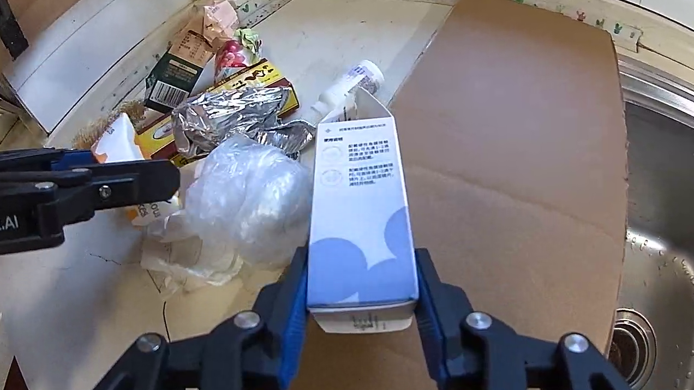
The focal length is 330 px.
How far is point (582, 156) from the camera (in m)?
0.17
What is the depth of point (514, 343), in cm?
6.6
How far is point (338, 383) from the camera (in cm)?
12.2
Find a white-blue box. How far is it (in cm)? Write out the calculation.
Position in the image: (360, 209)
Endpoints: (311, 210), (408, 210)
Span in the image = 408 - 311 = 97 px
Actual span ~ 3.4 cm
Distance from the camera = focal length * actual span / span in the image = 330 * 3.4 / 97 = 11.6 cm
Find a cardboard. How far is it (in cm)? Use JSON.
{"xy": [513, 133], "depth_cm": 19.0}
